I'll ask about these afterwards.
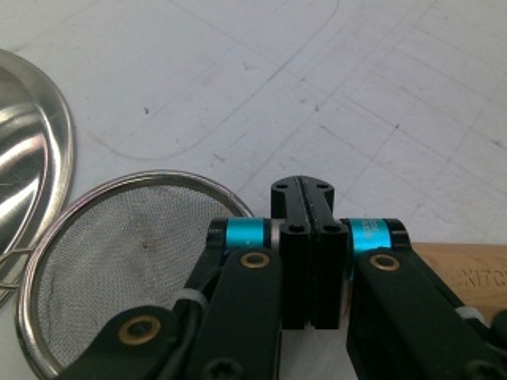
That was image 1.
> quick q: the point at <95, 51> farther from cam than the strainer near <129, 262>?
Yes
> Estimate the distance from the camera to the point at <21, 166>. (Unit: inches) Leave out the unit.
5.1
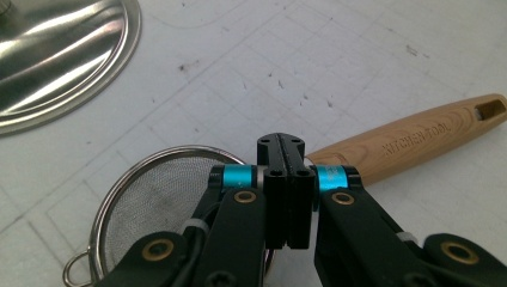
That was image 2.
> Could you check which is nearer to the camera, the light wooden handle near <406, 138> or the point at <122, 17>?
light wooden handle near <406, 138>
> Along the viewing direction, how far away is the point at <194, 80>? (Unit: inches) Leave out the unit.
5.9
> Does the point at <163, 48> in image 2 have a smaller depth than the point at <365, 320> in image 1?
No
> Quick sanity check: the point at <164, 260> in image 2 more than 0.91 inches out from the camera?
Yes
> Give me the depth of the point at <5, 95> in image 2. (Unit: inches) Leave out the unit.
5.3
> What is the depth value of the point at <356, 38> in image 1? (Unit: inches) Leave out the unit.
6.4
